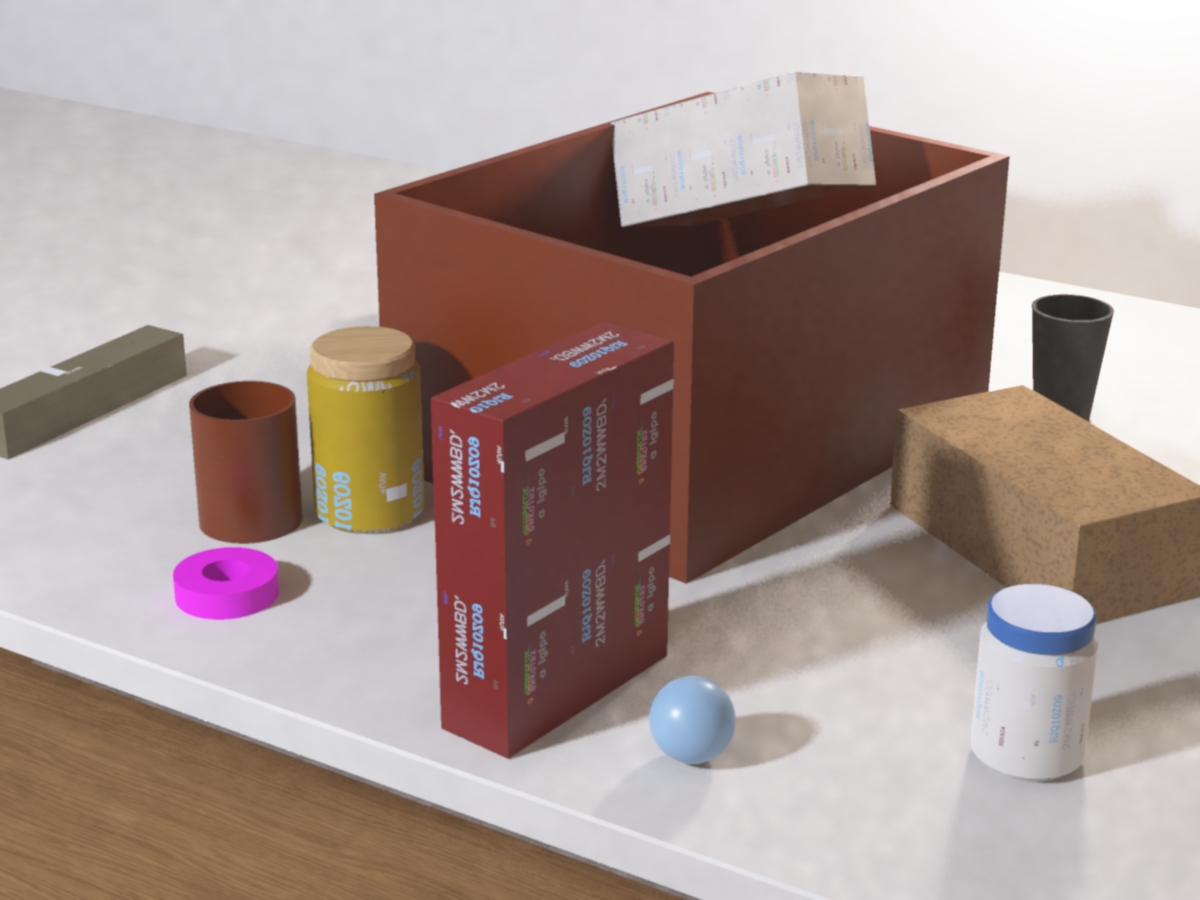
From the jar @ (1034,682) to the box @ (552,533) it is one foot.
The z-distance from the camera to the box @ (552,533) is four feet.
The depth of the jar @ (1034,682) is four feet.
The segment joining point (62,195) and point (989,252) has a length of four feet.
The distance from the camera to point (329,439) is five feet.
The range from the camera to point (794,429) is five feet.
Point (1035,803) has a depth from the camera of four feet.
